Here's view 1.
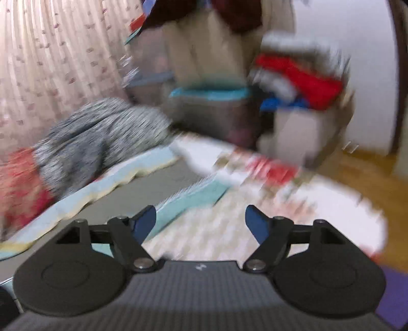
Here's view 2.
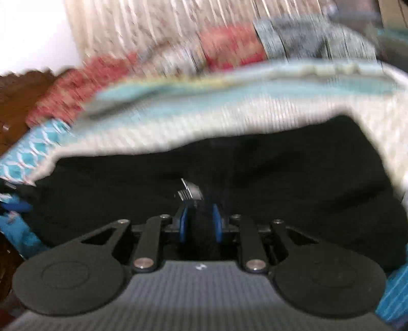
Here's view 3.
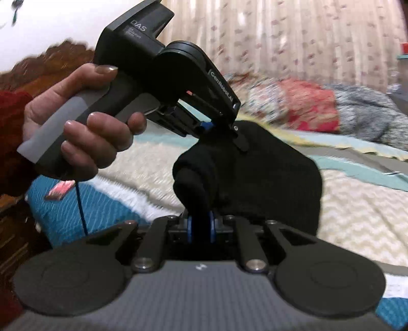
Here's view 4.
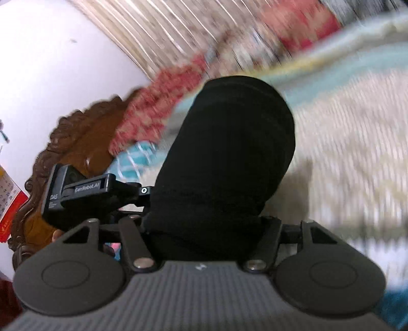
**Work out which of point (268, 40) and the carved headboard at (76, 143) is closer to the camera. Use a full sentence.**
Between the carved headboard at (76, 143) and point (268, 40), the nearer to the camera turns out to be point (268, 40).

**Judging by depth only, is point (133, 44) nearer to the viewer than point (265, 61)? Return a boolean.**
false

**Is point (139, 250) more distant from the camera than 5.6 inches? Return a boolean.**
false

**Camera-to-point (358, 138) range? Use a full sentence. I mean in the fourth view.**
From where the picture was taken, point (358, 138) is about 6.8 inches away.

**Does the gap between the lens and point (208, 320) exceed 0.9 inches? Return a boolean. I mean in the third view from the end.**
true

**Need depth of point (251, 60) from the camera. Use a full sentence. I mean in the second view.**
Along the camera's viewing axis, point (251, 60) is 25.2 inches out.

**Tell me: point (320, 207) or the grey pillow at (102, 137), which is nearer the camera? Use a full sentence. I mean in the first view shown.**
Of point (320, 207) and the grey pillow at (102, 137), the lower depth value goes to point (320, 207).

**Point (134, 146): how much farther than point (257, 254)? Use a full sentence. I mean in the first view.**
The front-to-back separation from point (257, 254) back to point (134, 146) is 23.8 inches.

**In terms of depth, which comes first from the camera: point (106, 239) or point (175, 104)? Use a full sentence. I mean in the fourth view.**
Of the two, point (106, 239) and point (175, 104), the one nearest the camera is point (106, 239).

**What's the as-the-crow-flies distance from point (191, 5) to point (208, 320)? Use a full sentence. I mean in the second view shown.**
From point (191, 5) to point (208, 320) it is 49.6 inches.

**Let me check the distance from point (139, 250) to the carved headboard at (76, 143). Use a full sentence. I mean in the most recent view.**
The 3D distance between point (139, 250) and the carved headboard at (76, 143) comes to 51.3 inches.

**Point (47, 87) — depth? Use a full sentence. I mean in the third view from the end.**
The range from the camera to point (47, 87) is 37.7 inches.

